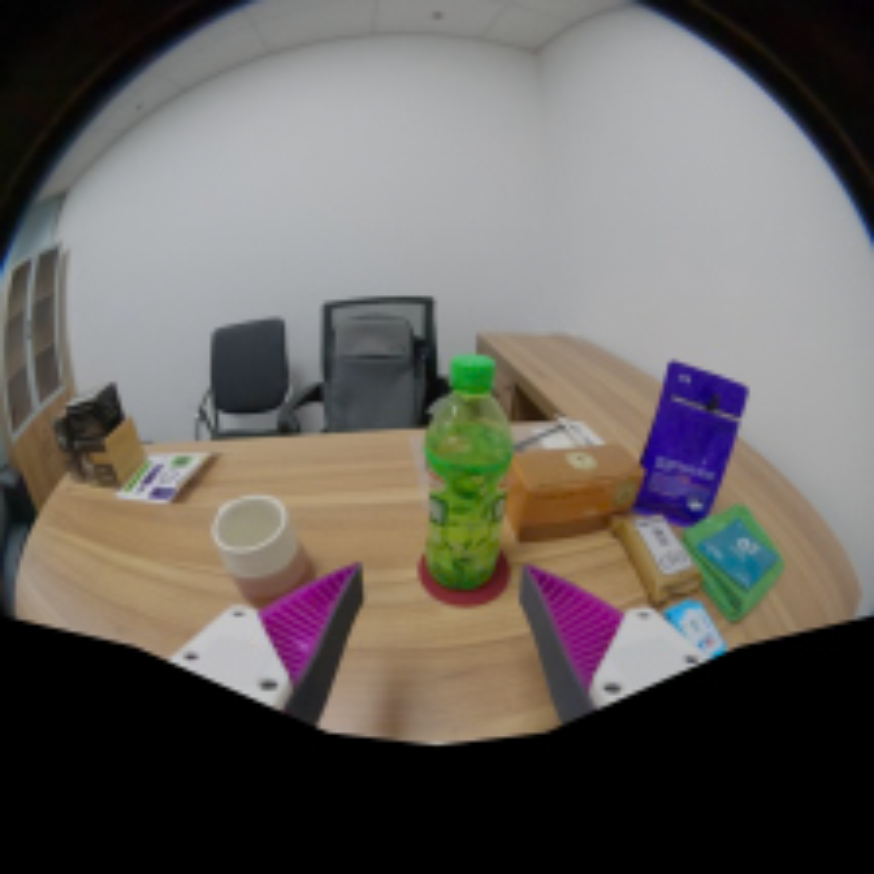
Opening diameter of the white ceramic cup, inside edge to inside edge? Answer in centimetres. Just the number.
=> 6.3
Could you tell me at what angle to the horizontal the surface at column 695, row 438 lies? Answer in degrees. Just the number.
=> 82
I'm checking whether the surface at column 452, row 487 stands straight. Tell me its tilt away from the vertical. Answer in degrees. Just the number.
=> 1
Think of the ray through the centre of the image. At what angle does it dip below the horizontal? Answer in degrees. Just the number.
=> 29
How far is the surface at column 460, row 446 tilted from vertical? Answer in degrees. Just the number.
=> 26
